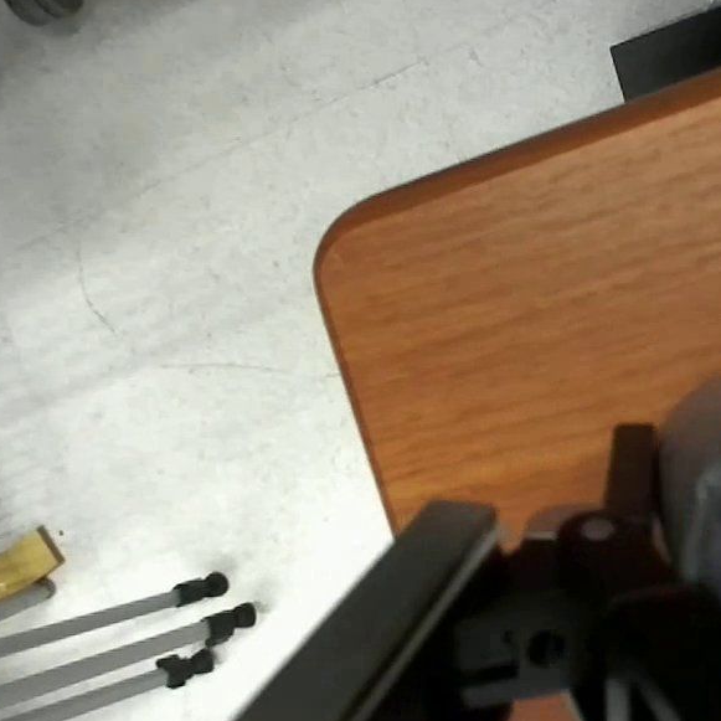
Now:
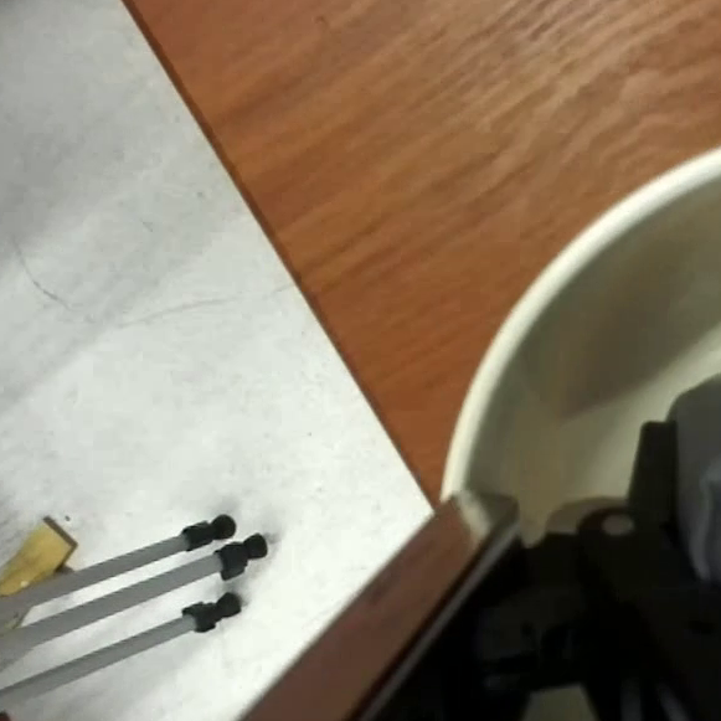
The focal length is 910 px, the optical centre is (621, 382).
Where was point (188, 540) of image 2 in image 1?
[178, 594]
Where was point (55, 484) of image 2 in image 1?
[57, 497]
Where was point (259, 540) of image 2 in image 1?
[249, 608]
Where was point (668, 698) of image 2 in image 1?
on the gripper
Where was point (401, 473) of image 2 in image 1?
hidden
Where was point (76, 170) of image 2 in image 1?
[158, 205]
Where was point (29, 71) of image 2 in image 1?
[135, 98]
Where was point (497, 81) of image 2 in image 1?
out of view
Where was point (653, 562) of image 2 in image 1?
on the gripper
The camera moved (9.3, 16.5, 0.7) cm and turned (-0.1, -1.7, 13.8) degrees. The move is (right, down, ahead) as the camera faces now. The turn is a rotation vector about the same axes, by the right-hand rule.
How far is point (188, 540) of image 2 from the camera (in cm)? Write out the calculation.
Match in image 1: (178, 594)
Lens distortion: small
Corrected for the turn = (178, 594) rotated by (0.1, 1.7, -13.8) degrees = (273, 685)
Shift in y = 685 − 540 = 145 px
Pixels from centre = 685 − 382 = 303 px
Depth = (focal length × move down − pixels from centre × move ahead) / shift = (910 × 16.5 − 303 × 0.7) / 145 = (15015 − 212.1) / 145 = 14802.9 / 145 = 102.1 cm
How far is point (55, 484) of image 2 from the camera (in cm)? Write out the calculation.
Match in image 1: (57, 497)
Lens distortion: small
Corrected for the turn = (57, 497) rotated by (0.1, 1.7, -13.8) degrees = (136, 619)
Shift in y = 619 − 484 = 135 px
Pixels from centre = 619 − 382 = 237 px
Depth = (focal length × move down − pixels from centre × move ahead) / shift = (910 × 16.5 − 237 × 0.7) / 135 = (15015 − 165.9) / 135 = 14849.1 / 135 = 110.0 cm
